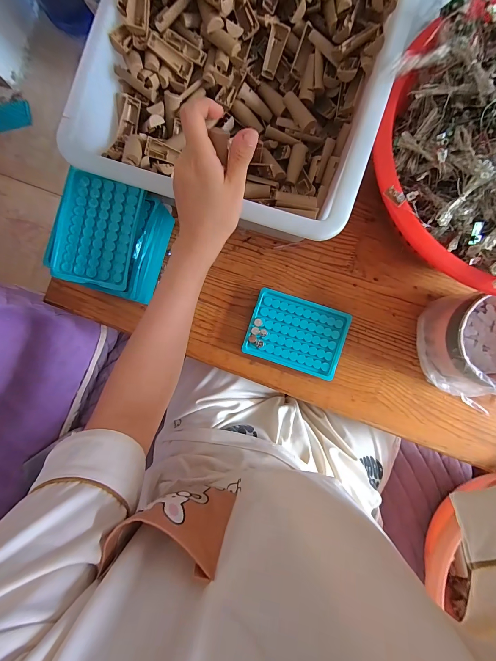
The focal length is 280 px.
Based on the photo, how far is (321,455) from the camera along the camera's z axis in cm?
40.6

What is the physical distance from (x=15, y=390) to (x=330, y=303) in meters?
0.446

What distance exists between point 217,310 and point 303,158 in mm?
228

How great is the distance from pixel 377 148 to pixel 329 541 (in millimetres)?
385

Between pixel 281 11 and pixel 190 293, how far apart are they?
14.03 inches

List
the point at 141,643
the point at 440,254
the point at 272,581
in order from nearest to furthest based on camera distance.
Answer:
the point at 141,643
the point at 272,581
the point at 440,254

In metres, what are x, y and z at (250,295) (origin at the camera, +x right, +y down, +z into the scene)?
(0.003, -0.052, 0.414)

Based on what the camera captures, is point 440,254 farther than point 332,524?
Yes

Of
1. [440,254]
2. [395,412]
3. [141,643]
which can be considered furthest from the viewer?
[395,412]

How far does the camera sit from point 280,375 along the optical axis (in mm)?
406

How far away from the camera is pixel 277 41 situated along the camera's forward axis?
33.5 cm

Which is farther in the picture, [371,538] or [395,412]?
[395,412]

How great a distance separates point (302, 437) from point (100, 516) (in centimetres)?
27.1

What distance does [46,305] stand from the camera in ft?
1.466

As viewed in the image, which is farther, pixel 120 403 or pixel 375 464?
pixel 375 464

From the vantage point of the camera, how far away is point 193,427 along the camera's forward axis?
415 mm

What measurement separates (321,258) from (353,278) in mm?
55

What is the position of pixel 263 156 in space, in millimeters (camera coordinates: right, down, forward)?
(19, -219, 354)

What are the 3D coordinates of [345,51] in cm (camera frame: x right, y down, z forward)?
(10.8, -30.9, 31.1)

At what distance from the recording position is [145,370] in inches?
10.83

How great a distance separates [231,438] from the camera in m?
0.391

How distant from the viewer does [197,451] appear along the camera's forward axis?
1.246ft

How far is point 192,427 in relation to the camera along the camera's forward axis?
41.5 cm
